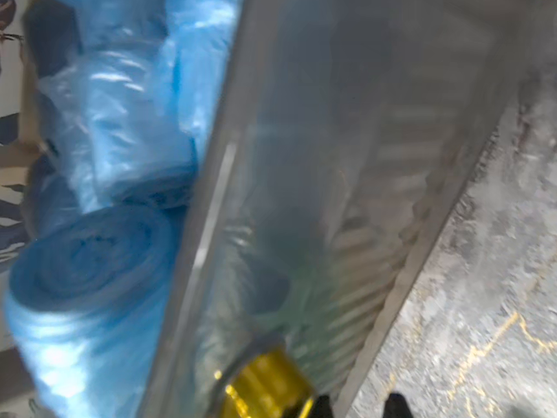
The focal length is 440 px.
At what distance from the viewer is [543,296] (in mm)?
157

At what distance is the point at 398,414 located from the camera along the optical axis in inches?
3.35

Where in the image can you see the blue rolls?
(88, 289)

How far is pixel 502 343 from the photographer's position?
0.173m

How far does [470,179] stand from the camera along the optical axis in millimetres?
173

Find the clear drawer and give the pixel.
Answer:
[330,97]

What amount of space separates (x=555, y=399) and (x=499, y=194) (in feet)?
0.258

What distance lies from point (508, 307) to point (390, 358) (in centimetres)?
7.1

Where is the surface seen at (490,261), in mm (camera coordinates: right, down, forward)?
(90, 21, 172)

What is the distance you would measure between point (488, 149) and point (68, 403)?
6.41 inches

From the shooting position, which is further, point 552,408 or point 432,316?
point 432,316

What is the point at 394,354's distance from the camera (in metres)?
0.217

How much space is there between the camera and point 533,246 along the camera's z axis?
0.158 meters

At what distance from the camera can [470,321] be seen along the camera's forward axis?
0.183 m

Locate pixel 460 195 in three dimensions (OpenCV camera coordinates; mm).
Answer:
(79, -6, 176)

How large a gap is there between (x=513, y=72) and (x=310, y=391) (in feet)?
0.436

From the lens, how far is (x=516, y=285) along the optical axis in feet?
0.541
